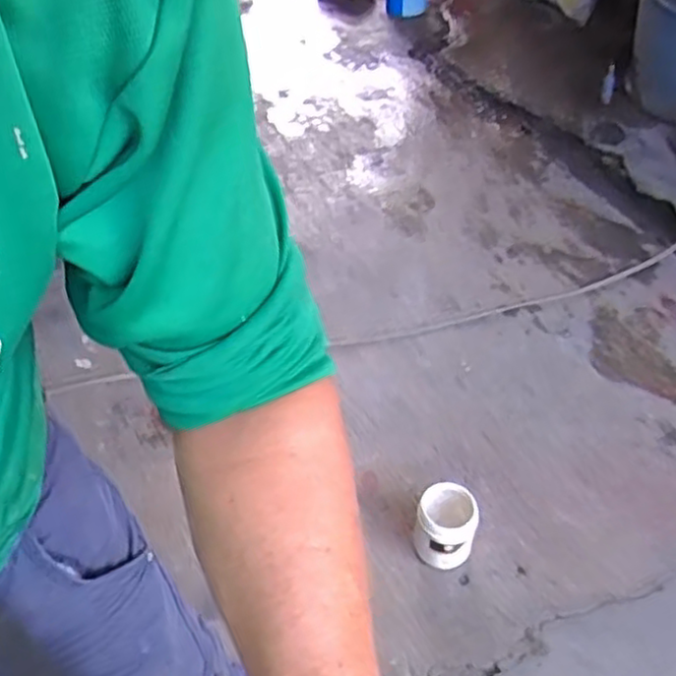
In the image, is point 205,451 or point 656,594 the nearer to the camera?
point 205,451

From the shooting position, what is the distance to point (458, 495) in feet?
4.244

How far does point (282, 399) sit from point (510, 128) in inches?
88.87

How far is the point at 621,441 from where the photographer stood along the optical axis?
5.000 ft

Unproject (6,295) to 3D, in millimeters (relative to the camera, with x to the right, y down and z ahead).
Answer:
(-117, -15, 256)

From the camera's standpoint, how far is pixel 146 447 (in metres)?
1.538

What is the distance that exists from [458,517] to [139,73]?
117.3 cm

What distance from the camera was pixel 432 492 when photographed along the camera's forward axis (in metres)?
1.295

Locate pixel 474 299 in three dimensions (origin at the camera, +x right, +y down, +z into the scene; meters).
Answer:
(0.336, -0.094, 1.801)

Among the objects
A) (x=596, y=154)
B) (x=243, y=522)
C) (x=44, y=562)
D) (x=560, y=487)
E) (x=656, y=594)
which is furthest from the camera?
(x=596, y=154)

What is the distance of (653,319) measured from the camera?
172.2 centimetres

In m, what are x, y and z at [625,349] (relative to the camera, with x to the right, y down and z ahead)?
(0.659, 0.027, 1.683)

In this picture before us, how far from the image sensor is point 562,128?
2.306 metres

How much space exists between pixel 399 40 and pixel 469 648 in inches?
87.73

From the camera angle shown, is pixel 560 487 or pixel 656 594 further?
pixel 560 487

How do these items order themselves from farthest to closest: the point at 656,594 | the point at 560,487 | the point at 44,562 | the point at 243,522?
the point at 560,487, the point at 656,594, the point at 44,562, the point at 243,522

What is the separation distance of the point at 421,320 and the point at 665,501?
2.164 ft

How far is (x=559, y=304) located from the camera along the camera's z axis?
1798mm

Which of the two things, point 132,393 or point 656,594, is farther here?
point 132,393

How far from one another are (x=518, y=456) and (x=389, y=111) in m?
1.356

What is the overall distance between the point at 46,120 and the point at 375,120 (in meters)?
2.270

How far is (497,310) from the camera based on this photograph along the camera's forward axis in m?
1.759

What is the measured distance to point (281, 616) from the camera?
1.028ft
